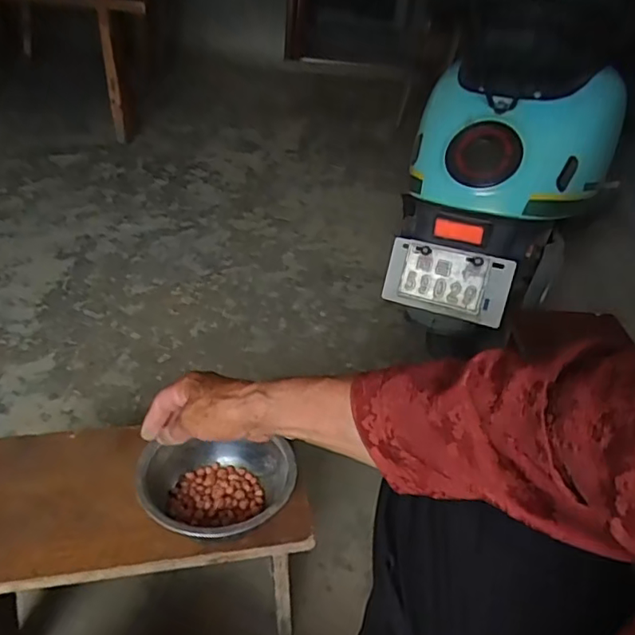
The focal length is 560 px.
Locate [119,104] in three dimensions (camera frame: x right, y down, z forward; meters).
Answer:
(-0.907, -0.973, 2.547)

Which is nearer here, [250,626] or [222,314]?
[250,626]

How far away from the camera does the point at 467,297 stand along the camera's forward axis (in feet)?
3.089

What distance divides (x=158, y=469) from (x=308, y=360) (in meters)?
0.612

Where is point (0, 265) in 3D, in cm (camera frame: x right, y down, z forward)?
(-84.6, -13.9, 148.4)

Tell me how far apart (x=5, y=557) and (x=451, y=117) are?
929mm

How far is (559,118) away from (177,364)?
0.889m

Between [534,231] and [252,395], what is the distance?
0.735 m

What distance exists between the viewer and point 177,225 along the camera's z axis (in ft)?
5.936

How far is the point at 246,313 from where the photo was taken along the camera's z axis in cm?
136.6

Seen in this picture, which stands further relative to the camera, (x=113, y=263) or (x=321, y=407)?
(x=113, y=263)

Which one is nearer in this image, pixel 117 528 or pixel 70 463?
pixel 117 528

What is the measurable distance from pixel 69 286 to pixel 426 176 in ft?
3.096

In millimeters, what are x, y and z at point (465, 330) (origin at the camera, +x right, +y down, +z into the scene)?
(253, 23, 952)

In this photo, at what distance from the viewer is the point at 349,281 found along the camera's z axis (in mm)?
1568

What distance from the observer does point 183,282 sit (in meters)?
1.470

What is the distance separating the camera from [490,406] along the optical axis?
1.222 feet

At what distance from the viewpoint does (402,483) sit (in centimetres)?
40.5

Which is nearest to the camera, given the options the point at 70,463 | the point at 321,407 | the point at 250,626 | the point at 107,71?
the point at 321,407

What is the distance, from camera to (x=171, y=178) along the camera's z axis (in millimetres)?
2163

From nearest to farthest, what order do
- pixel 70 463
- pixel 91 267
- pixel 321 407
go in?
pixel 321 407 < pixel 70 463 < pixel 91 267

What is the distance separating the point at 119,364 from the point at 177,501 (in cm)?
61.9

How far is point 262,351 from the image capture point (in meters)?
1.243
